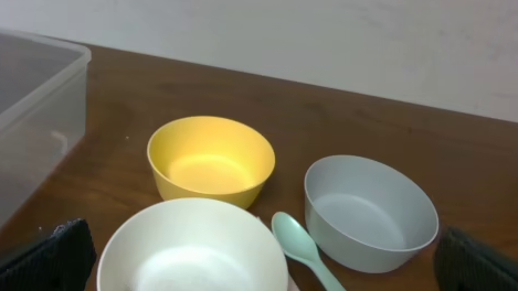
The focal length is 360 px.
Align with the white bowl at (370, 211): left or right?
Right, no doubt.
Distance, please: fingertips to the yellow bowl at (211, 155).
It measures 0.303 m.
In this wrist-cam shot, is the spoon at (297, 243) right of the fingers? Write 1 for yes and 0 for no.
1
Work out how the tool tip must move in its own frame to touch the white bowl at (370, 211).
The gripper should go 0.115 m right, 0.168 m down and 0.228 m forward.
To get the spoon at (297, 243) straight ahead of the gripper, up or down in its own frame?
In the tool frame, pointing straight at the spoon at (297, 243) requires the gripper to move down.
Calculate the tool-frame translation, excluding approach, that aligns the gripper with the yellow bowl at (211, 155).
You'd move 0.053 m left and 0.127 m down.
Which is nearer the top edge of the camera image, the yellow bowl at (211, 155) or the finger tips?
The yellow bowl at (211, 155) is nearer the top of the camera image than the finger tips.
